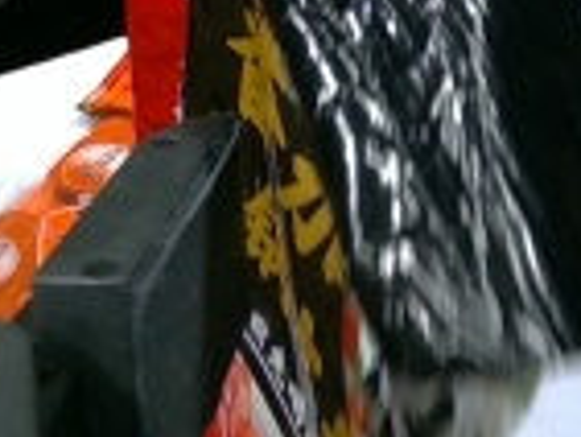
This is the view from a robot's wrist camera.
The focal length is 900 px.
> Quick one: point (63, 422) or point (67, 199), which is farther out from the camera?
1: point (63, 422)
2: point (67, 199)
2
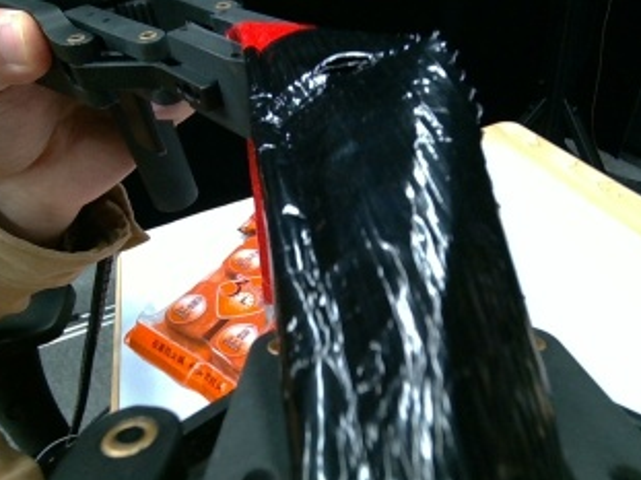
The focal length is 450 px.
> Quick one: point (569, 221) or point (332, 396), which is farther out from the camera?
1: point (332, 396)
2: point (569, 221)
2
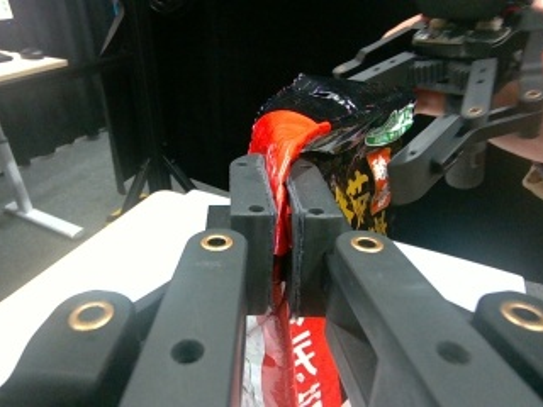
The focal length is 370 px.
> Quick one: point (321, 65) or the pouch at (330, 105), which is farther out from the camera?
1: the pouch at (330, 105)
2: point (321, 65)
2
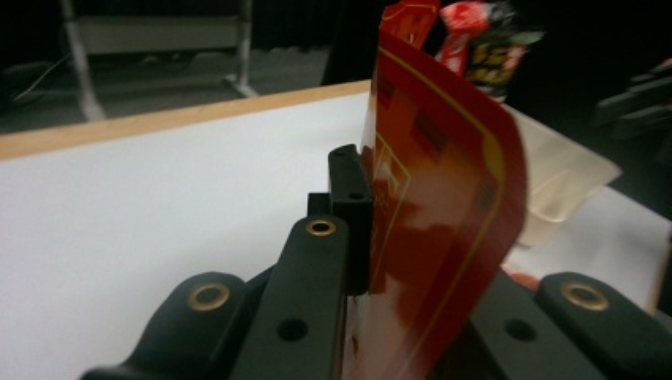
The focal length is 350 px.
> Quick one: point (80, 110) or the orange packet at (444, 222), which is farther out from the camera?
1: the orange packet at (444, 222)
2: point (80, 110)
2
